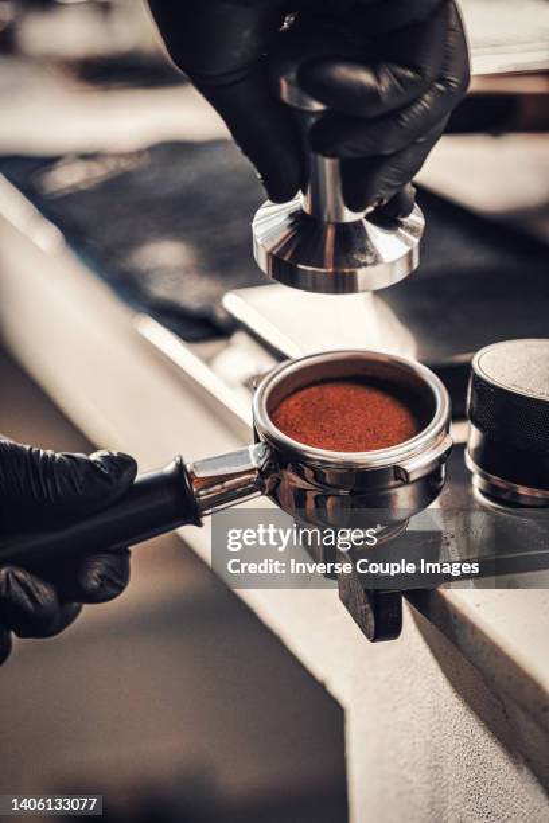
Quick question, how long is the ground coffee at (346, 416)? 0.053 m
